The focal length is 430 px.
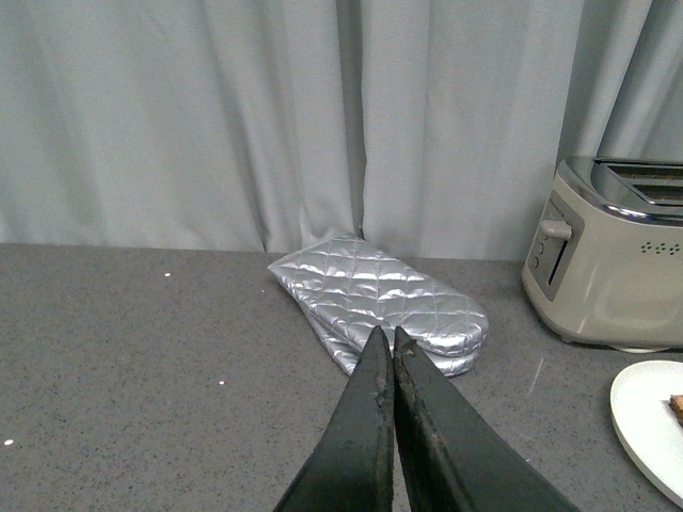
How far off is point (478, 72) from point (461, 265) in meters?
0.275

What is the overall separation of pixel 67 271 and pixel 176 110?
11.14 inches

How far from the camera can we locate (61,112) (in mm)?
561

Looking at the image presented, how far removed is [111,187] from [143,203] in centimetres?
4.8

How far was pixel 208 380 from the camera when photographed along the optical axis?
451mm

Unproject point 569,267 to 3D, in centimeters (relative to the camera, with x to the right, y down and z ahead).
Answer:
(25.5, 0.6, 47.3)

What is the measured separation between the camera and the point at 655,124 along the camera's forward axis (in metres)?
0.568

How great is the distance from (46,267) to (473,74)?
646 millimetres

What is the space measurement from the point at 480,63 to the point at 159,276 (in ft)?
1.681

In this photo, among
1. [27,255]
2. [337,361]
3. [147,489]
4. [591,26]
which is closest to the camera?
[147,489]

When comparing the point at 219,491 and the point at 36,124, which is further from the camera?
the point at 36,124

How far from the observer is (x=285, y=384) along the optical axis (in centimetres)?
45.1

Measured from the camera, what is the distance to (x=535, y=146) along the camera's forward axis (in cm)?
56.4

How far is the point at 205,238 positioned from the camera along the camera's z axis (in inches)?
26.27

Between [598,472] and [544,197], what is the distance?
1.191ft

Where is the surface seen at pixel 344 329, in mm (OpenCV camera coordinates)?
(3, 72, 461)

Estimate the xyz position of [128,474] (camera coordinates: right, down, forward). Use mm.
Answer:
(-182, 181, 361)

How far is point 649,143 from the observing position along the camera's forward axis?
0.583 metres

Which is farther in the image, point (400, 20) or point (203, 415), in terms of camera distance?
point (400, 20)

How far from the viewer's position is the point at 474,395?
44.7cm

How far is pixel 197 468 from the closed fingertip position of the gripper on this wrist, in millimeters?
338

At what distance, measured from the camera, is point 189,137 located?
1.882 ft

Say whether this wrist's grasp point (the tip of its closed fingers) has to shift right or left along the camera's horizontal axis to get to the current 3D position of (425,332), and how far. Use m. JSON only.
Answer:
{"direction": "right", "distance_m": 0.081}

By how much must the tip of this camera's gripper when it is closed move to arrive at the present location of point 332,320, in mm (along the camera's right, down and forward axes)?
(-20, 47, 376)

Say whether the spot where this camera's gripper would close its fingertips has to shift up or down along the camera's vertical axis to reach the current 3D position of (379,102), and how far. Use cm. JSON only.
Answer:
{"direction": "up", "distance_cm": 21.4}

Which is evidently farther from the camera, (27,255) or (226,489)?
(27,255)

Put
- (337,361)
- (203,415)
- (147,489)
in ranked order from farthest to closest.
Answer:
(337,361)
(203,415)
(147,489)
